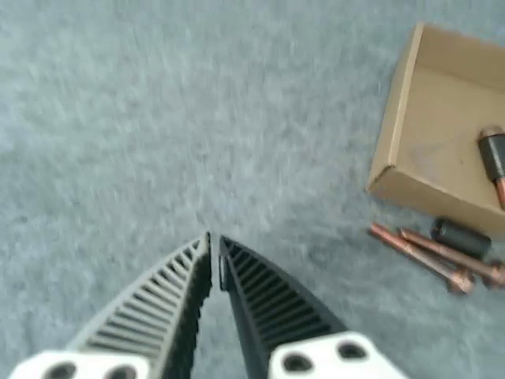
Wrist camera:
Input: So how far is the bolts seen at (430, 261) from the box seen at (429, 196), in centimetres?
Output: 4.2 cm
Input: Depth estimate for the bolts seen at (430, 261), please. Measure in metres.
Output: 0.230 m
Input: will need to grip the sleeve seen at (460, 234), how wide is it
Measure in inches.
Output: 0.7 in
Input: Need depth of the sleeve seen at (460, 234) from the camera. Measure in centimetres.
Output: 23.1 cm
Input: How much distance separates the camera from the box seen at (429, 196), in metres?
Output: 0.228 m
